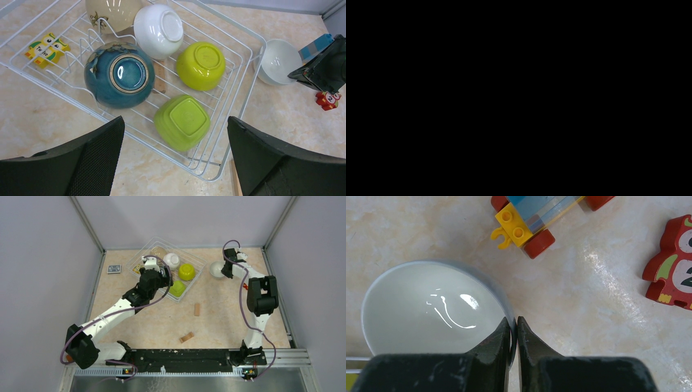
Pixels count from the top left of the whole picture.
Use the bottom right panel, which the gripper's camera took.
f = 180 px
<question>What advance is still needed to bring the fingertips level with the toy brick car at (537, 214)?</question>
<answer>Approximately 1.9 in</answer>
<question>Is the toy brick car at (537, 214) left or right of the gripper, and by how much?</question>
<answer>Right by 0.7 in</answer>
